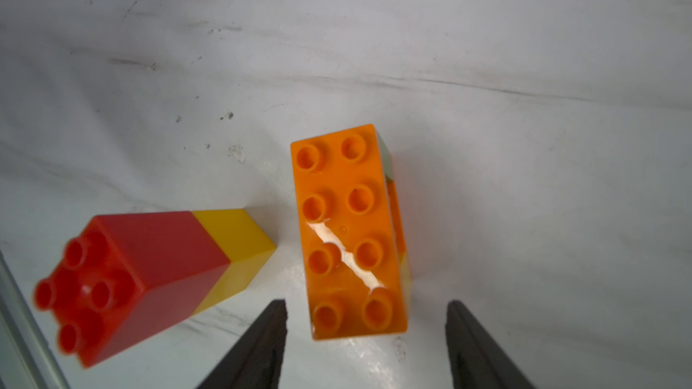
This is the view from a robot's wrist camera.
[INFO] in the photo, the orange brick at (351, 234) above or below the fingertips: above
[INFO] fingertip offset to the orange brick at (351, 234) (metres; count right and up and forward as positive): -0.005, 0.032, 0.005
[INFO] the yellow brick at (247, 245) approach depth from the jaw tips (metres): 0.041
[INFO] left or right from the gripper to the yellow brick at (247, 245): left
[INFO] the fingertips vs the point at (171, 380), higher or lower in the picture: higher
